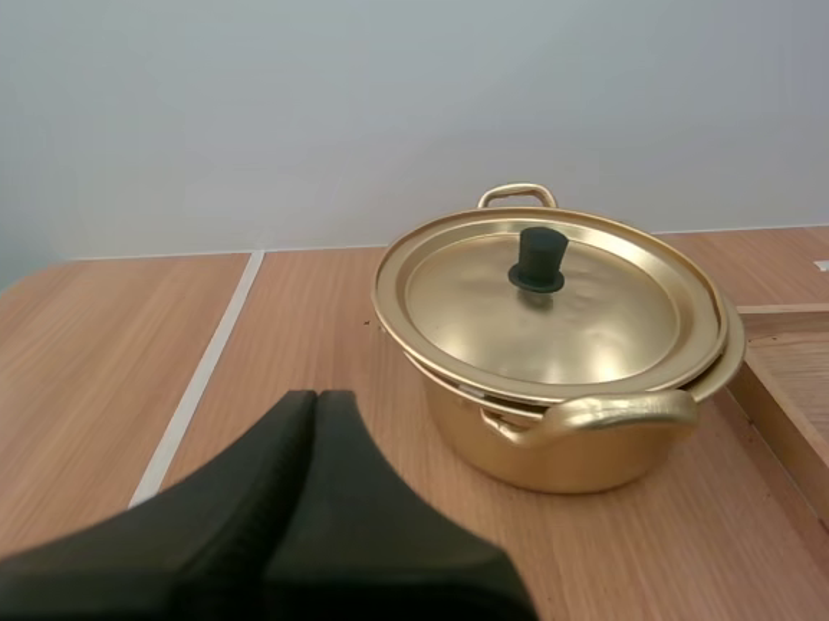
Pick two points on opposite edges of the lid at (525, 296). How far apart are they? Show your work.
Real size ≈ 16.5 cm
Edges: (399, 239), (697, 373)
Size in pixels = √((697 − 399)² + (373 − 239)²) = 327 px
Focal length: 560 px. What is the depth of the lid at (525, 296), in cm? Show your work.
Depth = focal length × real size / size in pixels = 560 × 16.5 / 327 = 28.3 cm
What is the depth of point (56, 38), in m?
0.419
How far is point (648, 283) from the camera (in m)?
0.287
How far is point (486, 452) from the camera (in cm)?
25.5
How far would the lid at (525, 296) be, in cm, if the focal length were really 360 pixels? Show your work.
Depth = focal length × real size / size in pixels = 360 × 16.5 / 327 = 18.2 cm
